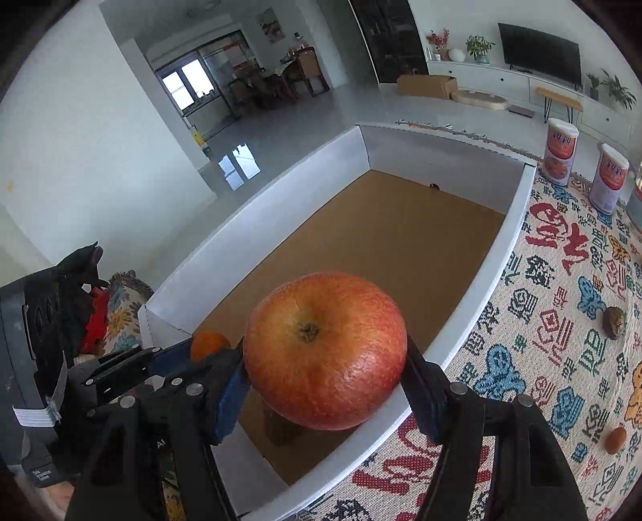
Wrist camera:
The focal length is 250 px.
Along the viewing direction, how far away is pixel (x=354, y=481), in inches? 7 in from the camera.
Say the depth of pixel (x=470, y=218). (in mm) Looks like 302 mm.
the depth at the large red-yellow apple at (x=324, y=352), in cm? It's roughly 9 cm from the lens.
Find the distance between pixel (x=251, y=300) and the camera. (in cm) Looks like 34 cm.
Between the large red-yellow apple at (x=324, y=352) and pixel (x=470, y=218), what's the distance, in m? Roughly 0.32 m.
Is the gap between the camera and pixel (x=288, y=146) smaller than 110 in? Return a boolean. true
